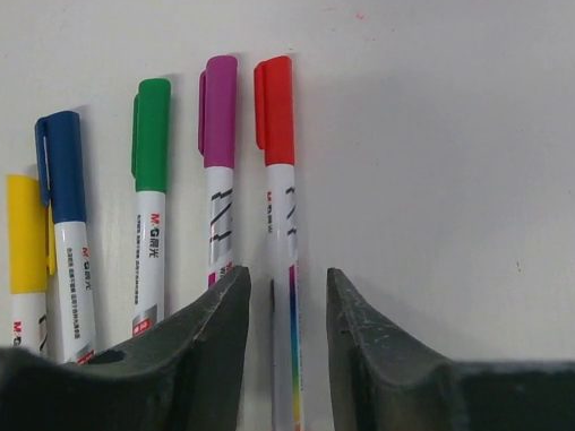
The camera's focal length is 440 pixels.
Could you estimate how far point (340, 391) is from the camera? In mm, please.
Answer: Looks like 114 mm.
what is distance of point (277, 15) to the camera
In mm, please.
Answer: I'd say 176 mm.
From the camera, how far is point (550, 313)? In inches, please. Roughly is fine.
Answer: Maybe 6 in.
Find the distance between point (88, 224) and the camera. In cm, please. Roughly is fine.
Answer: Around 16 cm.
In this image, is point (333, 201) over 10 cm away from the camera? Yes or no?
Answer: yes
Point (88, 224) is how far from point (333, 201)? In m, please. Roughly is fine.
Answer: roughly 0.09 m
